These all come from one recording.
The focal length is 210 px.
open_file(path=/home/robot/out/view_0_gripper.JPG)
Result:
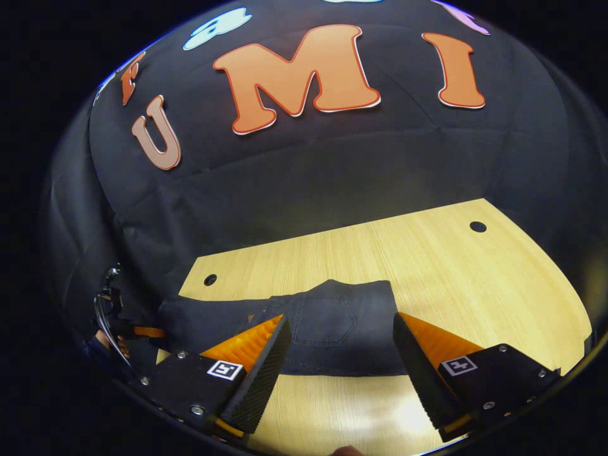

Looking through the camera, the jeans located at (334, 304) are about 36.8 centimetres away.
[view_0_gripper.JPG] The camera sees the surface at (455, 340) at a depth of 7.6 centimetres.
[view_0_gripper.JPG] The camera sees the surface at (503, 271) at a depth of 29.4 centimetres.
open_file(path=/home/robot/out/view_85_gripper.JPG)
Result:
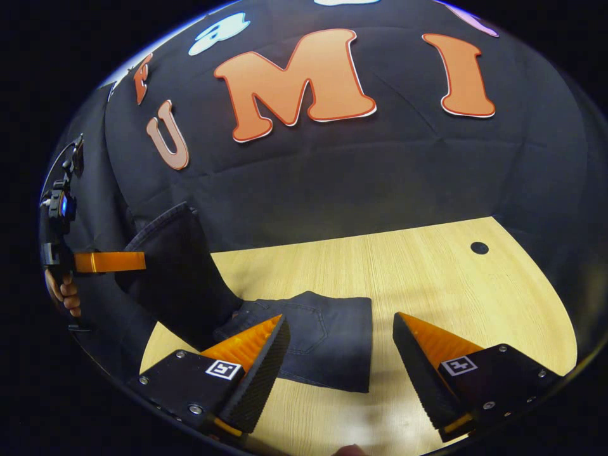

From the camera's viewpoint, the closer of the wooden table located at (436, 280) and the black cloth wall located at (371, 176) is the wooden table.
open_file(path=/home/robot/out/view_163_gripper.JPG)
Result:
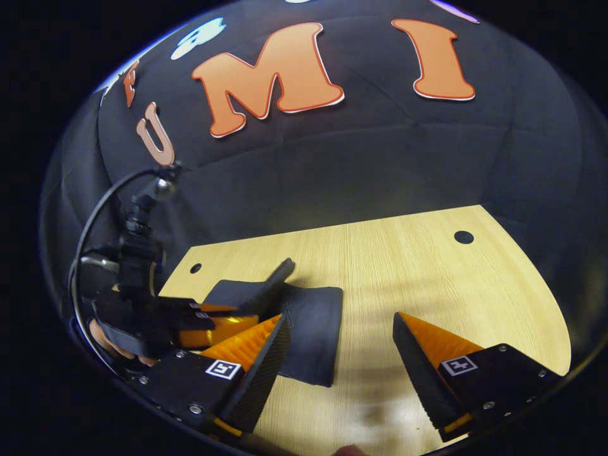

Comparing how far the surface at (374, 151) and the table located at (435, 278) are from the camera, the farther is the surface at (374, 151).
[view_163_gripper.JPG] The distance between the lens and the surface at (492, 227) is 38.0 centimetres.
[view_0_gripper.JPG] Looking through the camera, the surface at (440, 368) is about 5.6 centimetres away.
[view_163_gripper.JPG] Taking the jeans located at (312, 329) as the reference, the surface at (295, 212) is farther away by 29.0 centimetres.
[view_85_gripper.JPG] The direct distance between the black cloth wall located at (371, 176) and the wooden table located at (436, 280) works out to 33.2 centimetres.
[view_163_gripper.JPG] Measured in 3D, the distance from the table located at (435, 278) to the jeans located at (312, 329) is 28.4 centimetres.
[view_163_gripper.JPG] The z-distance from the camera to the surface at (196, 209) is 71.0 centimetres.
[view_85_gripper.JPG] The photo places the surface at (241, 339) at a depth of 10.7 centimetres.
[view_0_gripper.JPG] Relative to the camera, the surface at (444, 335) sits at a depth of 8.6 centimetres.
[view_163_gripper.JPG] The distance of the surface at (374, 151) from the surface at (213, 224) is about 63.8 centimetres.
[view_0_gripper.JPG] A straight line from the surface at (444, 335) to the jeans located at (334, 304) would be 29.9 centimetres long.
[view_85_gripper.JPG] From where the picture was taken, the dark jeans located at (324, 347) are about 32.0 centimetres away.
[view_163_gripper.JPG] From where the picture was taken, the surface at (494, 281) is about 27.2 centimetres away.
